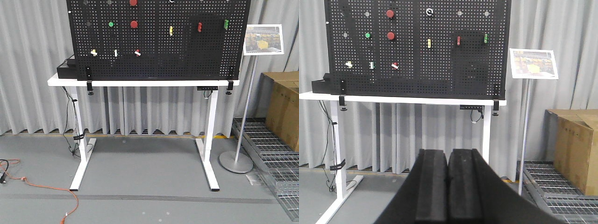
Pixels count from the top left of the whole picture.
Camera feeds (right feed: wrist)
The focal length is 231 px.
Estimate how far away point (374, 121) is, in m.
2.098
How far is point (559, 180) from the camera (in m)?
1.779
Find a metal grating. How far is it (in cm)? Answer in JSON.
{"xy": [561, 184], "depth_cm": 172.7}
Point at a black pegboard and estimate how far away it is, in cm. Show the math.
Pixel: (415, 70)
Edges: (327, 45), (507, 50)
Apparent span = √((507 - 327)² + (50 - 45)²) = 180 px
True span ≈ 99.4 cm
Depth = focal length × true span / apparent span = 231 × 99.4 / 180 = 127.6 cm
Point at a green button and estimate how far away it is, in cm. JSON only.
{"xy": [367, 35], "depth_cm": 126.6}
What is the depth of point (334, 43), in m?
1.288
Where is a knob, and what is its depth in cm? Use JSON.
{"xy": [429, 12], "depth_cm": 123.4}
